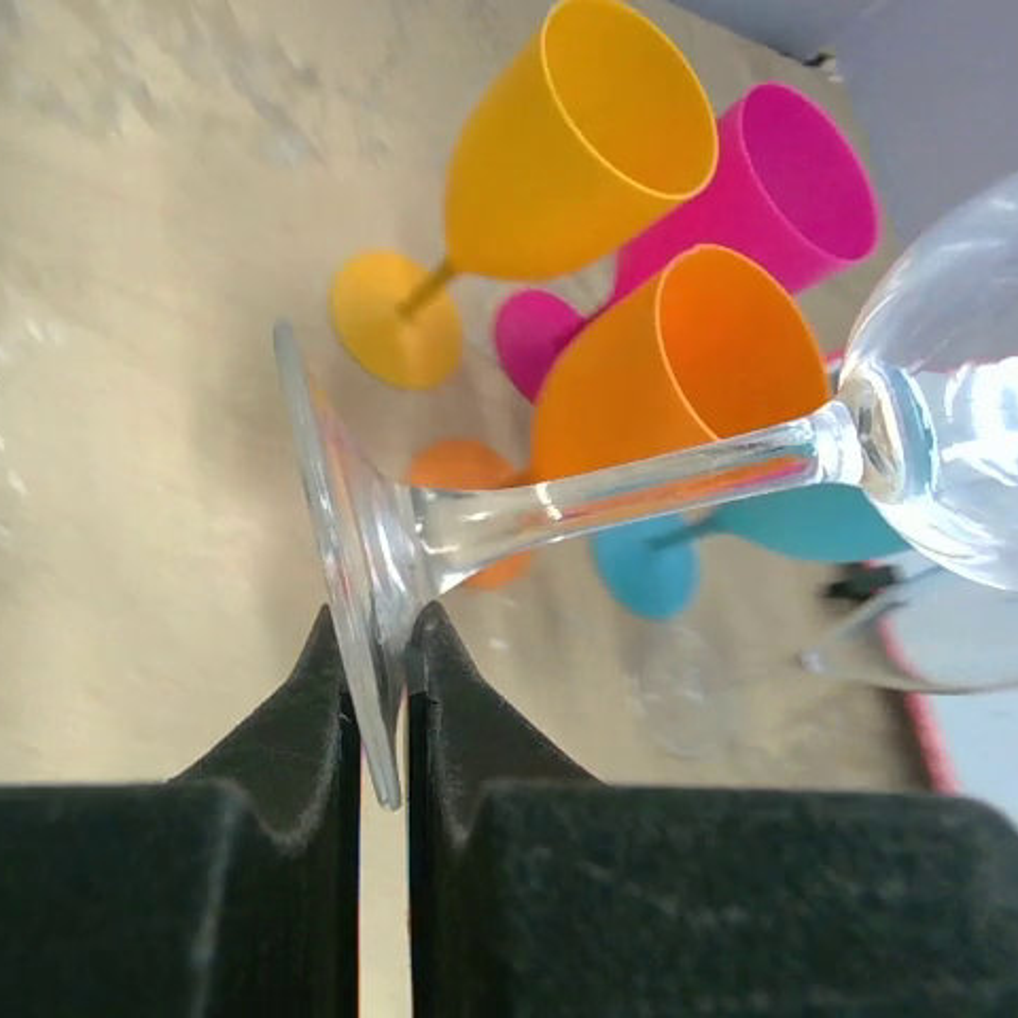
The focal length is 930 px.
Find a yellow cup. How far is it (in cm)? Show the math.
Location: (560, 160)
Endpoints: (488, 92), (650, 222)
Size in pixels = √((650 − 488)² + (222 − 92)²) = 208 px
Physical size ≈ 7.3 cm
Depth = focal length × physical size ÷ size in pixels = 930 × 7.3 ÷ 208 = 32.6 cm
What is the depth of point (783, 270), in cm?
36.1
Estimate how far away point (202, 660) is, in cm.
35.1
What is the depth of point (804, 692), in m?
0.522
